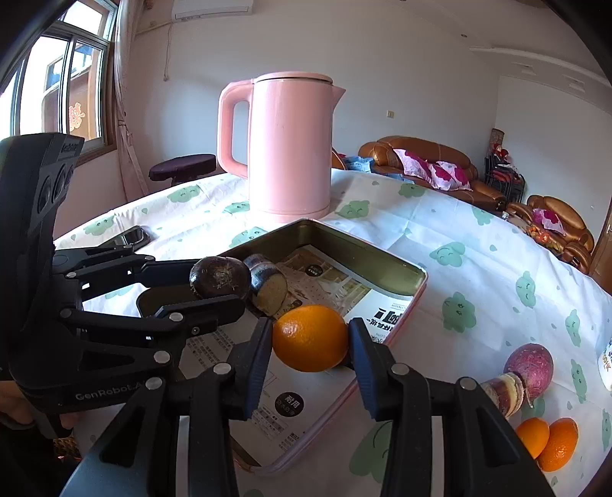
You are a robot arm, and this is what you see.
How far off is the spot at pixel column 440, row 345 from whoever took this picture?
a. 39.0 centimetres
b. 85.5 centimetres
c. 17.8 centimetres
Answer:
c.
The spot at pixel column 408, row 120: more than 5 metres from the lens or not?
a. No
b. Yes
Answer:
a.
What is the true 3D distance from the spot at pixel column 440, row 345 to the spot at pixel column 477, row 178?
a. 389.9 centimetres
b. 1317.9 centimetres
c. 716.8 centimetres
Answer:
a.
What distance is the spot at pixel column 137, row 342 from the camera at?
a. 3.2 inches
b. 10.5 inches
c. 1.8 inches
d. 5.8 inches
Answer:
a.
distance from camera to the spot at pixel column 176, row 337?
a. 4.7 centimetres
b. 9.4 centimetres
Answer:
b.
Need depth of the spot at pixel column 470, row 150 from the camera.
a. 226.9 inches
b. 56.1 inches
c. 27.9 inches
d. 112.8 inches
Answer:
d.
